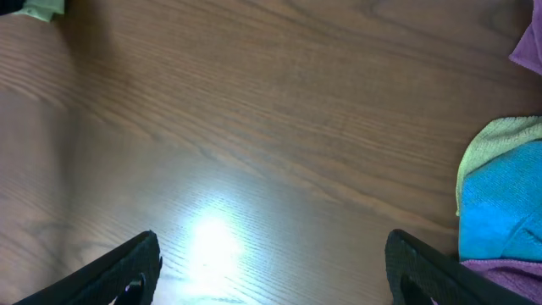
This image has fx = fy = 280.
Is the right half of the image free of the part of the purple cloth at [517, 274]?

no

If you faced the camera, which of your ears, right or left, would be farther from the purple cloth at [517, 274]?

right

